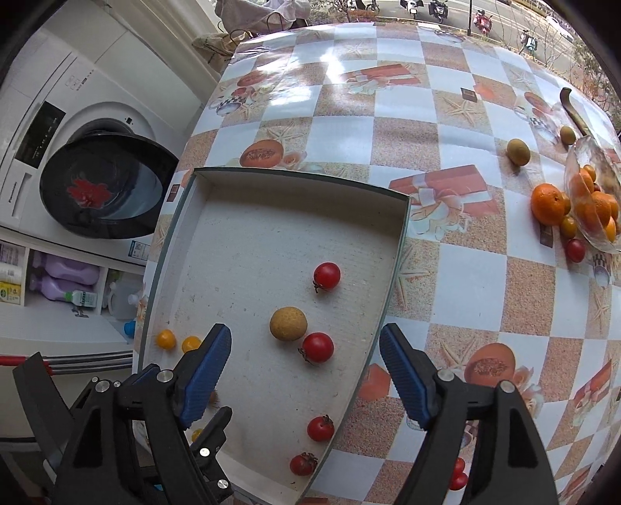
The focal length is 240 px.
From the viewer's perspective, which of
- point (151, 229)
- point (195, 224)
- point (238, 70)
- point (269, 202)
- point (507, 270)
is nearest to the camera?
point (507, 270)

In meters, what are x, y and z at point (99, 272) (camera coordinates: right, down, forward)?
(-0.805, 0.026, 0.679)

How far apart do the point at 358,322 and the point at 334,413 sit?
0.257 feet

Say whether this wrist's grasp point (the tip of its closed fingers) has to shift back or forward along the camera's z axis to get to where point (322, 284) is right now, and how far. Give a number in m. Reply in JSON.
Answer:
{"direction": "forward", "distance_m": 0.042}

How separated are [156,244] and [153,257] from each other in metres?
0.02

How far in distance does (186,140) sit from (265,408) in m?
1.08

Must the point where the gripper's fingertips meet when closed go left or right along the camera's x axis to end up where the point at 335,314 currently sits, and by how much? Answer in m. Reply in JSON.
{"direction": "right", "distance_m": 0.023}

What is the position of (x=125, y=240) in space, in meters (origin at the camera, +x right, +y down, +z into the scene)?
(-0.678, -0.094, 0.717)

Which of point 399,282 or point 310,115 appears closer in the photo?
point 399,282

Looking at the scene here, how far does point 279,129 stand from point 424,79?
18.9 centimetres

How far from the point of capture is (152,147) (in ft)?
1.26

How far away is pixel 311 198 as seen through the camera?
0.653 feet

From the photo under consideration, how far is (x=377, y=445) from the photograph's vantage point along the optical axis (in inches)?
5.97

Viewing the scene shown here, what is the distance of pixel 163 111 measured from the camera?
0.80 metres

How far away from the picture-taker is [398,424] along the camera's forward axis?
0.15 m

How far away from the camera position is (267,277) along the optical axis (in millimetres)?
202

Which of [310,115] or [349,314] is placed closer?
[349,314]

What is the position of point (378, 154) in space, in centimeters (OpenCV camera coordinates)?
(6.8, -10.2, 19.5)

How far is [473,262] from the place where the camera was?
156 millimetres

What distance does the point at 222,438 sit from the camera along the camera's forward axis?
0.14 m

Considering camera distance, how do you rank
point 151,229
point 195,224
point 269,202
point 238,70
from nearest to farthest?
point 269,202
point 195,224
point 238,70
point 151,229

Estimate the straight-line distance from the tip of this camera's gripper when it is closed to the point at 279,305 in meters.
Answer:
0.07

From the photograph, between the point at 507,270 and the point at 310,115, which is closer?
the point at 507,270

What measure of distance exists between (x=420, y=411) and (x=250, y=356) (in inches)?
6.29

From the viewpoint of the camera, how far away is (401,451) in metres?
0.14

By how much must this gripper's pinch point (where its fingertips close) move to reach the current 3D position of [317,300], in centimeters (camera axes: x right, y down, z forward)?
(0.9, -0.9, 5.7)

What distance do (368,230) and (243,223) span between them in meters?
0.12
